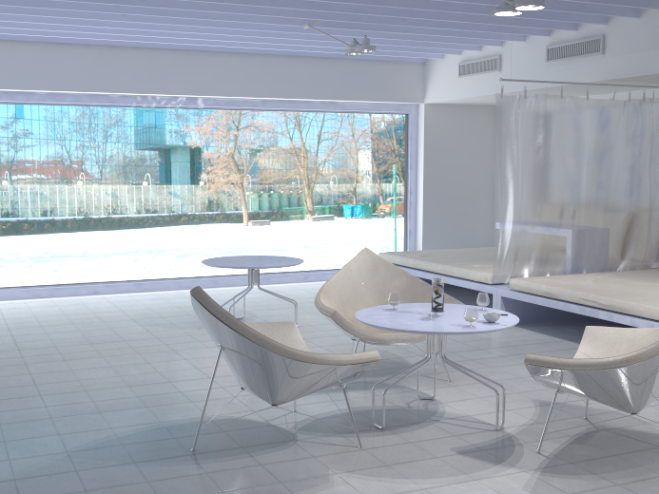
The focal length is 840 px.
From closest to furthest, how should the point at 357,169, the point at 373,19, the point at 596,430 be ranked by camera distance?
1. the point at 596,430
2. the point at 373,19
3. the point at 357,169

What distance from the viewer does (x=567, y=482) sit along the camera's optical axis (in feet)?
11.4

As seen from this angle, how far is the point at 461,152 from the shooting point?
998 centimetres

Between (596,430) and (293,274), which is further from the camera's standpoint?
(293,274)

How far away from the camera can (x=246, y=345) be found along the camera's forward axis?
3641 millimetres

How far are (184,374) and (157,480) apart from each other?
1.78m

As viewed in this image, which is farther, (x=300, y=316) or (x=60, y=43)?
(x=60, y=43)

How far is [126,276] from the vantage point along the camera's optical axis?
10176 millimetres

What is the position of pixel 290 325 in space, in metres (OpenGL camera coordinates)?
(-0.21, -0.42, -4.46)

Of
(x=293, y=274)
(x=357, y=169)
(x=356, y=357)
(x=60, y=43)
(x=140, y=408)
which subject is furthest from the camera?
(x=357, y=169)

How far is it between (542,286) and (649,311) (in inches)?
41.2

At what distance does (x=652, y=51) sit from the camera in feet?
22.0

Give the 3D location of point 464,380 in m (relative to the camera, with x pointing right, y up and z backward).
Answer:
(0.82, -0.81, -5.13)

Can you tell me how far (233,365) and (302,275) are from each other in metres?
5.53

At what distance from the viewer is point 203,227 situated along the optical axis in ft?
34.6

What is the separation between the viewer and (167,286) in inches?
344

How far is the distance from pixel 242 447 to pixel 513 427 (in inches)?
53.7

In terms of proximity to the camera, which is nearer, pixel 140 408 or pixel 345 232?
pixel 140 408

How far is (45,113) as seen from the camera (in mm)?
9610

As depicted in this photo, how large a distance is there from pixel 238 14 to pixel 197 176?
152 inches

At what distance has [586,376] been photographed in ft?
11.8

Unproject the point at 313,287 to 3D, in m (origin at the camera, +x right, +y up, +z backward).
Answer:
(-0.17, -0.43, -9.00)

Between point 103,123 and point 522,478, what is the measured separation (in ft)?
25.1
